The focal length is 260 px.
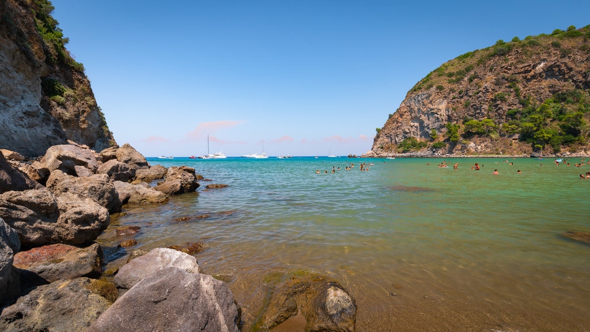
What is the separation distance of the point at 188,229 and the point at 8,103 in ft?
58.0

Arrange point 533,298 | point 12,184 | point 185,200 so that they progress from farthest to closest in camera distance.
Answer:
point 185,200, point 12,184, point 533,298

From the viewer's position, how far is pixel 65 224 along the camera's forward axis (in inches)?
247

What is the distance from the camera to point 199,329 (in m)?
3.18

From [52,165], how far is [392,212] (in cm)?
1633

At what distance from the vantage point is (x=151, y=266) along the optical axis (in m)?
4.81

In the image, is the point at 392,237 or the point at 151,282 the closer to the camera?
the point at 151,282

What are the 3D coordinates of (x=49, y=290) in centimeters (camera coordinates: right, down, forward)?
(-361, 183, 377)

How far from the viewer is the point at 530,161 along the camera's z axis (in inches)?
2363

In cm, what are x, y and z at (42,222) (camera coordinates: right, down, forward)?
(-571, 127, 578)

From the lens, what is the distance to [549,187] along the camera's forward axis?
62.3 feet

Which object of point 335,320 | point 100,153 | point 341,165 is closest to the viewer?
point 335,320

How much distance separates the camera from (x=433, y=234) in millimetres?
8703

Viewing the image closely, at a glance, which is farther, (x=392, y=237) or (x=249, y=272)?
(x=392, y=237)

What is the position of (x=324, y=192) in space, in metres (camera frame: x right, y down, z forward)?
(2.11, 1.94, 18.50)

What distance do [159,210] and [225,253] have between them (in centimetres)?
777

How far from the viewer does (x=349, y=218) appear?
11.0m

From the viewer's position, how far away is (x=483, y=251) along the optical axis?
23.4 feet

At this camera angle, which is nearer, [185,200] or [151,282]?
[151,282]

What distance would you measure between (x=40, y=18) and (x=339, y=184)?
34.7 metres

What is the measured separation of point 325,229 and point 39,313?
766 cm

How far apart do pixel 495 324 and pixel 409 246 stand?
345 cm

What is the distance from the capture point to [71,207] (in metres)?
6.56
